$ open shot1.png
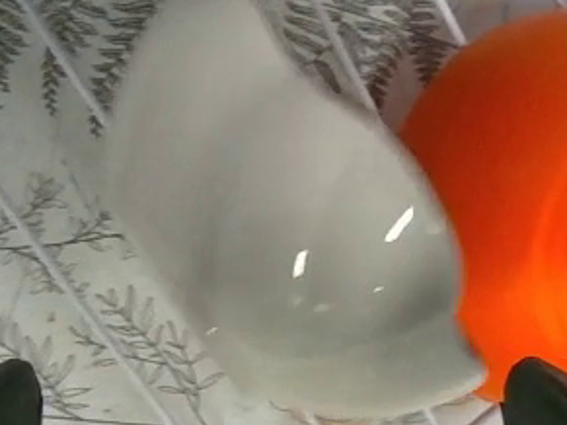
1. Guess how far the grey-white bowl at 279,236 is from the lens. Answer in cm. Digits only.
17.2
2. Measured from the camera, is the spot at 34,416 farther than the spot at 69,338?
nope
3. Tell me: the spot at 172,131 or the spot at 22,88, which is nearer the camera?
spot at 172,131
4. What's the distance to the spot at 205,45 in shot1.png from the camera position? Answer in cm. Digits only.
16.9
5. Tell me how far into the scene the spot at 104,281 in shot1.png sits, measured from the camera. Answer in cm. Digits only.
23.1
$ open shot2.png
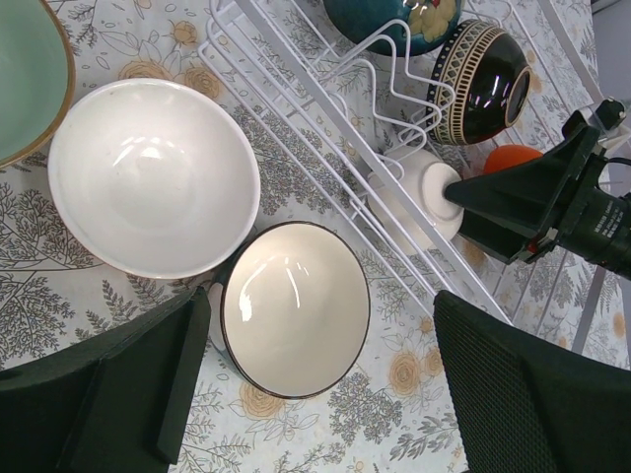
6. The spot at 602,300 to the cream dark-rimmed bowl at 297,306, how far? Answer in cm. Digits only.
53.4
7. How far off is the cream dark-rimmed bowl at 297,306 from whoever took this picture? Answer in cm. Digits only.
34.4
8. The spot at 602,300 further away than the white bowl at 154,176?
yep
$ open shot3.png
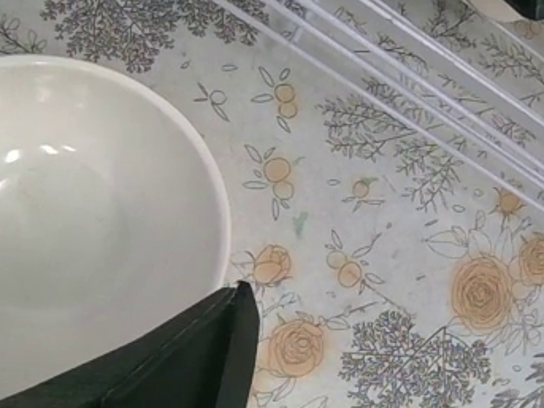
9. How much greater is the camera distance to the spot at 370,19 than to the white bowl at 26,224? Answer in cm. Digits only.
5.4
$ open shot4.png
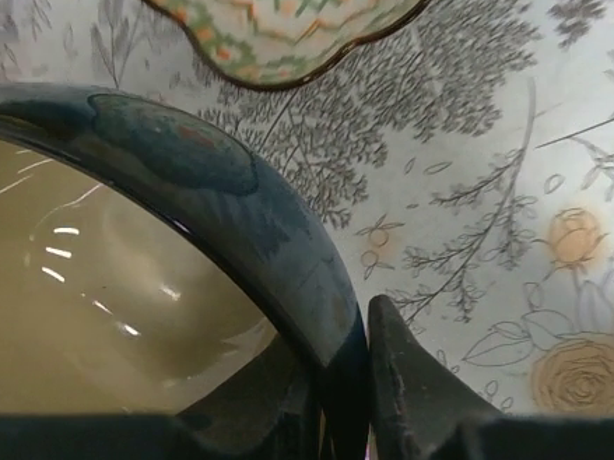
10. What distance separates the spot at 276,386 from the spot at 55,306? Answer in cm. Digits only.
9.9
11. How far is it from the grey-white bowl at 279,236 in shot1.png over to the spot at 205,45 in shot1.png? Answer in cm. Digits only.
4.1
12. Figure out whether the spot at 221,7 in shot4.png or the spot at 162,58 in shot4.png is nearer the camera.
spot at 221,7 in shot4.png
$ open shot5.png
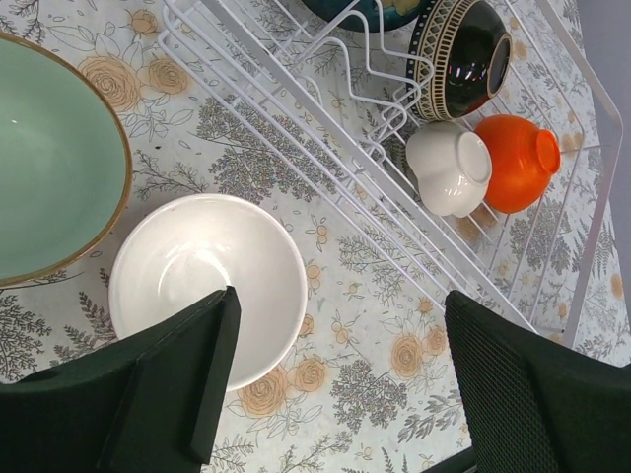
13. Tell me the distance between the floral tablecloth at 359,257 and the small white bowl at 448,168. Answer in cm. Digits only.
11.2
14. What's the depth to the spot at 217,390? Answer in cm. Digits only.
12.6
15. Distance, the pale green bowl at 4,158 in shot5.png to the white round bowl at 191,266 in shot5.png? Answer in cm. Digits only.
12.2
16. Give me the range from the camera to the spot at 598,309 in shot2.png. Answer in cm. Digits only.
62.1
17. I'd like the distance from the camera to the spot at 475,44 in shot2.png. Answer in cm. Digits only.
34.5
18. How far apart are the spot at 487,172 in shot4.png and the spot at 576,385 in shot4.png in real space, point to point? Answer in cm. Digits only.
8.6
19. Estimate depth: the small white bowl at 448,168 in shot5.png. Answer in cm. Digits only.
37.0
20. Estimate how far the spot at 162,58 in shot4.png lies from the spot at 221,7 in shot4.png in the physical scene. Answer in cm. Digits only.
4.0
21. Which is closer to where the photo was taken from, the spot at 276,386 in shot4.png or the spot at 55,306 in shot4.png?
spot at 276,386 in shot4.png
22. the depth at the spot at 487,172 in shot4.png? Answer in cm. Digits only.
20.3
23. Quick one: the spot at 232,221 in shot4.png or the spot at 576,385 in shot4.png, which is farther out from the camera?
spot at 576,385 in shot4.png
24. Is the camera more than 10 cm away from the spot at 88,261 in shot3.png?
yep
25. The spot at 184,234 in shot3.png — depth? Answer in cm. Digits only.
27.3
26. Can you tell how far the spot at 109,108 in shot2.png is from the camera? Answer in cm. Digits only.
24.5
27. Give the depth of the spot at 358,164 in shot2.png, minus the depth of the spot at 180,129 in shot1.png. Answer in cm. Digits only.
23.1
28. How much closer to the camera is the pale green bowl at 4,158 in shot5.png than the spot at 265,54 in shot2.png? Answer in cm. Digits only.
10.3
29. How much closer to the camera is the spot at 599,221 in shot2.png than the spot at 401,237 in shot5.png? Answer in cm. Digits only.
8.8
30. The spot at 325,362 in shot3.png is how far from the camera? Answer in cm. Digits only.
32.3
